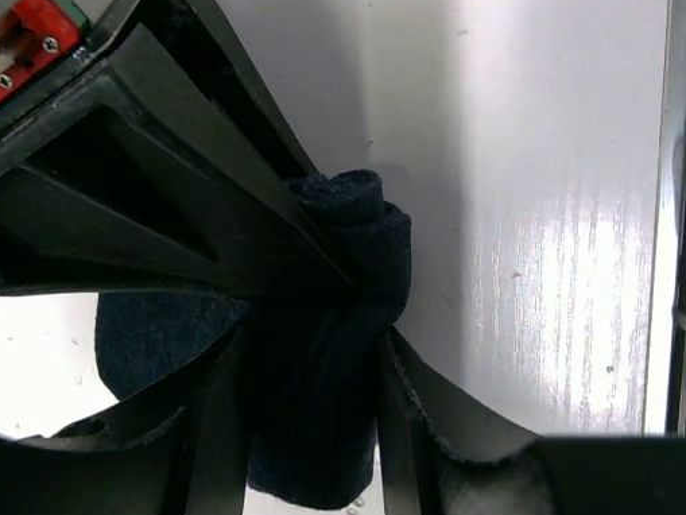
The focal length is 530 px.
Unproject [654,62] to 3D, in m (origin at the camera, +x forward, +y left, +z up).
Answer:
(0.133, -0.078, 0.049)

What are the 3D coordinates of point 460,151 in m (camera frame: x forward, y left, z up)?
(0.146, -0.032, 0.029)

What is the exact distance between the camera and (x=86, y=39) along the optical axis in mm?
77

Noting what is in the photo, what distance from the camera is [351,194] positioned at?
0.130 m

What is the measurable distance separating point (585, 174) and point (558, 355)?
5.0 cm

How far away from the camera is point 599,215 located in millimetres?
140

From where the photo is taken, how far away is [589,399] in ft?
0.484

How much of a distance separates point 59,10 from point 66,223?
1.78 inches

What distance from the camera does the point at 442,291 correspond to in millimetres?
153

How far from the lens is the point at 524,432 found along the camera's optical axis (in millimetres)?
77

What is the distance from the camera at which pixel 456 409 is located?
8.5cm

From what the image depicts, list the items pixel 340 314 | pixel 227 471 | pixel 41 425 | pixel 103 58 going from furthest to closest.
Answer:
pixel 41 425 → pixel 340 314 → pixel 227 471 → pixel 103 58

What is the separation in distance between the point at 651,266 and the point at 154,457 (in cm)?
13.1

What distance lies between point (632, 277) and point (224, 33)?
0.121 metres

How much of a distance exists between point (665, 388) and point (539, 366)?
33mm

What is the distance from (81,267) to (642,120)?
5.54 inches

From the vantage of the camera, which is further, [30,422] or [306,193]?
[30,422]

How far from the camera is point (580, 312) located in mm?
145

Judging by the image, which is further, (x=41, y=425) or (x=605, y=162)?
(x=41, y=425)

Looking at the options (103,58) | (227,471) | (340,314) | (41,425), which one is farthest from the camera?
(41,425)

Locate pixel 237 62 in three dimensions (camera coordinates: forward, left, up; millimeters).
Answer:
(124, 25, 45)

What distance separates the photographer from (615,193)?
13.9 centimetres

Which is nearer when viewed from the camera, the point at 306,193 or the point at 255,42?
the point at 306,193
